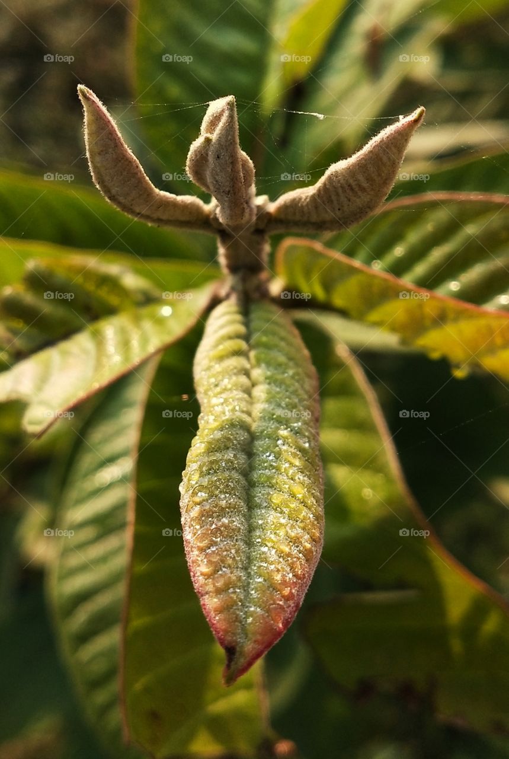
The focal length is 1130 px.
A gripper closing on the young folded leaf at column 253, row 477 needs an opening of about 17 millimetres.
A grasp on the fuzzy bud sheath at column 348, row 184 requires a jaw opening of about 8 millimetres.
